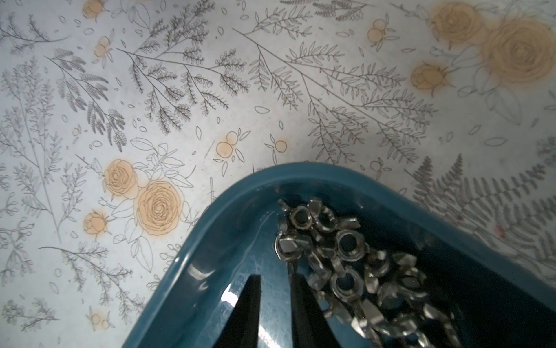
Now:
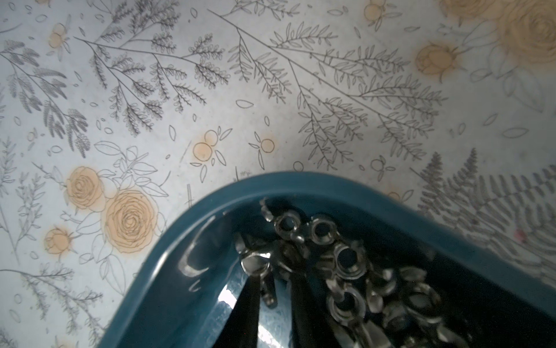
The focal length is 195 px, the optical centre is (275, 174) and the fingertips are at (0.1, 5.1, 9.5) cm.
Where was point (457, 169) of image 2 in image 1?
[445, 171]
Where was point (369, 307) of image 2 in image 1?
[366, 287]
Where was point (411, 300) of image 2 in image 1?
[402, 281]
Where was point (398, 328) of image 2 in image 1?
[390, 307]
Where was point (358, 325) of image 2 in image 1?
[356, 302]
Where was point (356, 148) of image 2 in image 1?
[358, 151]
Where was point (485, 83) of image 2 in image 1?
[470, 98]
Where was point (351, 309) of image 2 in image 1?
[351, 289]
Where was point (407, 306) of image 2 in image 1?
[399, 285]
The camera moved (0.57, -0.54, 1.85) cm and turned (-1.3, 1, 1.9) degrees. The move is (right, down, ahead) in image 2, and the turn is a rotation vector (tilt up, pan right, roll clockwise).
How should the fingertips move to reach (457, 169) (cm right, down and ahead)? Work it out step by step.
Match in image 1: (445, 171)
Lens distortion: small
Without the rotation = (445, 171) rotated by (1.3, -1, -1.9) degrees = (439, 161)
Shift in x = 439 - 457 = -18 px
Pixels from centre = 439 - 275 = 164 px
Depth = (focal length * move right - pixels from centre * move ahead) / shift = (195 * 0.57 - 164 * 1.85) / (-18) = (111.15 - 303.4) / (-18) = -192.25 / (-18) = 10.7 cm
Right of the camera = (x - centre x) * depth / focal length = (457 - 275) * 10.7 / 195 = 10.0 cm
Down from the camera = (y - centre y) * depth / focal length = (169 - 174) * 10.7 / 195 = -0.3 cm
From the fingertips = (right, down, depth) - fingertips = (10.0, -0.3, 10.7) - (0.1, 5.1, 9.5) = (9.9, -5.4, 1.2) cm
Between the fingers? no
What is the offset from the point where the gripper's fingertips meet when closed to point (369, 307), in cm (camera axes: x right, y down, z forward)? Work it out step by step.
Match in image 1: (366, 287)
Lens distortion: small
Without the rotation = (366, 287) rotated by (1.3, -1, -1.9) degrees = (364, 277)
Shift in y = 277 - 307 = -30 px
Pixels from centre = 277 - 174 = 103 px
Depth = (focal length * move down - pixels from centre * move ahead) / shift = (195 * (-0.54) - 103 * 1.85) / (-30) = (-105.3 - 190.55) / (-30) = -295.85 / (-30) = 9.9 cm
Right of the camera ≈ 4.8 cm
Down from the camera ≈ 6.3 cm
From the fingertips = (right, down, depth) - fingertips = (4.8, 6.3, 9.9) - (0.1, 5.1, 9.5) = (4.7, 1.2, 0.4) cm
Between the fingers? maybe
